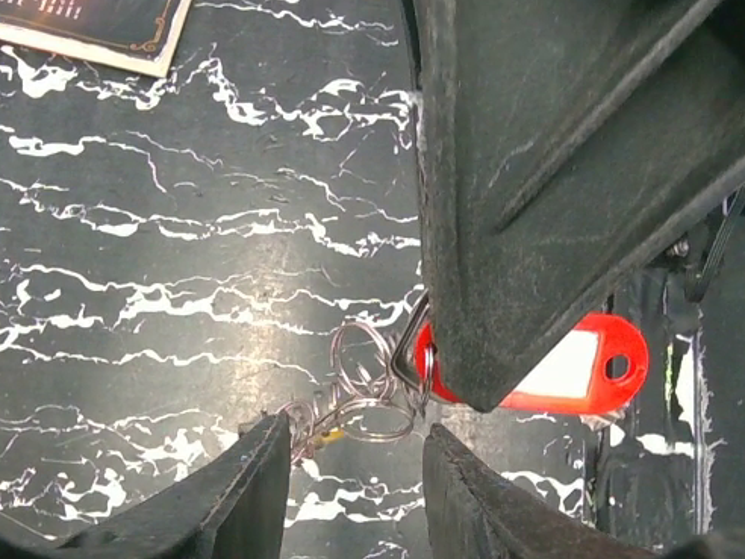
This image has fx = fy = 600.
remaining gripper advance to the dark book: 0.38 meters
sideways offset of the red key tag from fingertips: Right by 0.05 meters
the dark book left-right offset relative to the gripper: Left by 0.18 meters
depth at the red key tag: 0.12 meters
